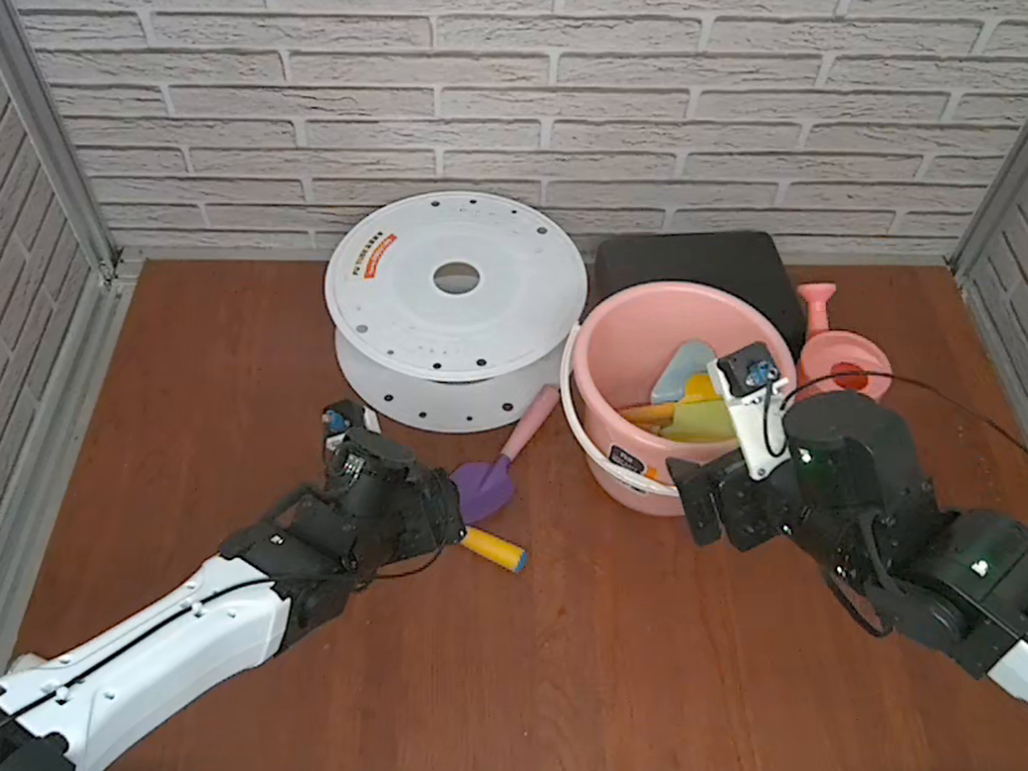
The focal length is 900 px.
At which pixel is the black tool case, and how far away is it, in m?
(757, 251), 1.177 m
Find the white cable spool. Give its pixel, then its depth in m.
(448, 313), 1.046 m
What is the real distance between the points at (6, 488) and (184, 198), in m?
0.419
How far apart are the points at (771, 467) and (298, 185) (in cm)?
75.6
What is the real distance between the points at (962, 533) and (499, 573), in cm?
50.7
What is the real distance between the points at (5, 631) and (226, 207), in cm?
57.2
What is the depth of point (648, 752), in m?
0.835
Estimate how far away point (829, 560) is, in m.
0.576
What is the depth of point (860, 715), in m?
0.857
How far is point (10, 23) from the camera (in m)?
0.983
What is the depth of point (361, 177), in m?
1.167
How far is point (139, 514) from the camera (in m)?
0.991
